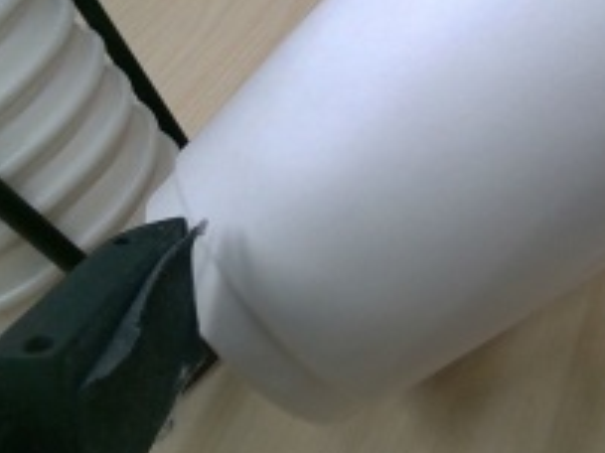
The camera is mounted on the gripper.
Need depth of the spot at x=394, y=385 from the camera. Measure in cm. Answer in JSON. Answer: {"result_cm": 13}
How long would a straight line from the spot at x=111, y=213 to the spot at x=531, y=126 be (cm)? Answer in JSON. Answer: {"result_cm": 11}
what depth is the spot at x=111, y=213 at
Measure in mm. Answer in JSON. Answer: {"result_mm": 174}
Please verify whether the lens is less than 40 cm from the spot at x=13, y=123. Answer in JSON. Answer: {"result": true}
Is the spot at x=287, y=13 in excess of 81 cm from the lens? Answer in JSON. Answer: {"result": false}
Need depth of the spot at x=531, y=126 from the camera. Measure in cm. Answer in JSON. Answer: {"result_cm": 10}
